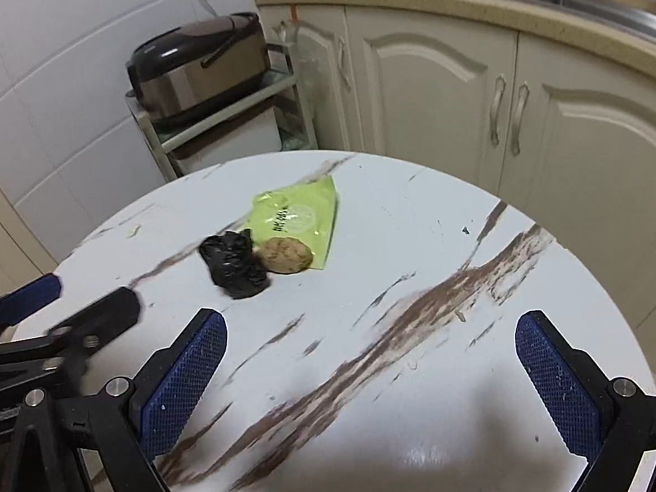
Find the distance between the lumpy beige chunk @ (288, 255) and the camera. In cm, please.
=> About 22.8 centimetres from the camera.
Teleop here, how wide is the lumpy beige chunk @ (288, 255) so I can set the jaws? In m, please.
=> Maybe 0.026 metres.
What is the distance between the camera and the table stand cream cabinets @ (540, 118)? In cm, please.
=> The table stand cream cabinets @ (540, 118) sits about 50.8 centimetres away.
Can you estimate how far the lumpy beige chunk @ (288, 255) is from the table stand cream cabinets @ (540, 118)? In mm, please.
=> Looks like 479 millimetres.
